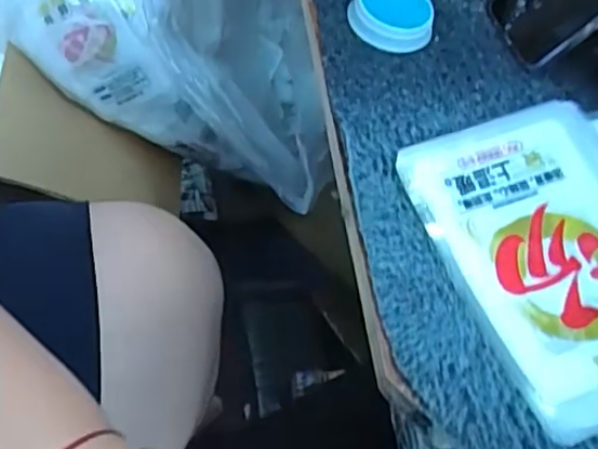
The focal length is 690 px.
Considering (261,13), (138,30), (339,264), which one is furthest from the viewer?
(339,264)

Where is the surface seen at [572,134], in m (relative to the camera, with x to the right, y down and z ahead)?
(0.178, -0.058, 0.446)

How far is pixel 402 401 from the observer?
36.0 cm

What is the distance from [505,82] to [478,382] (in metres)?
0.230

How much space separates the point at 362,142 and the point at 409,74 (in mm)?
76

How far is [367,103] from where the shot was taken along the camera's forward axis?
457 millimetres

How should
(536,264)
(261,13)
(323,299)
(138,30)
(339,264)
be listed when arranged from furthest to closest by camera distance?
(339,264) > (323,299) > (261,13) > (138,30) > (536,264)

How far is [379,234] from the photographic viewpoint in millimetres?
404

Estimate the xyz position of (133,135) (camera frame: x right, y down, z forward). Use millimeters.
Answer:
(-190, -102, 792)

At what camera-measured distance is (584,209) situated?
1.397 feet

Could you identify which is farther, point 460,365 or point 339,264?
point 339,264

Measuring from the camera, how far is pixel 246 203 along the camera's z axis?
3.832ft

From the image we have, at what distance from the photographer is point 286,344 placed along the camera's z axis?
965mm

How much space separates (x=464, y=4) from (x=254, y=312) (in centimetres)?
57.0

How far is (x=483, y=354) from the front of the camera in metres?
0.376

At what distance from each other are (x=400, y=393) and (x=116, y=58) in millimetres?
492

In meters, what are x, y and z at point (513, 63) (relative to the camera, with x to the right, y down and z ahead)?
(0.157, -0.118, 0.502)

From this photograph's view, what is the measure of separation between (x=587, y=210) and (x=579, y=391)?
11.8cm

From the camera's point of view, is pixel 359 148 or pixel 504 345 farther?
pixel 359 148

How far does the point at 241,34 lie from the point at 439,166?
0.428 meters

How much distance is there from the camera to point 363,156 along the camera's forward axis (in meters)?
0.430

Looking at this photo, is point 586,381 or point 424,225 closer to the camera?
point 586,381

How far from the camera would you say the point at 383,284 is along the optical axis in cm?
38.7
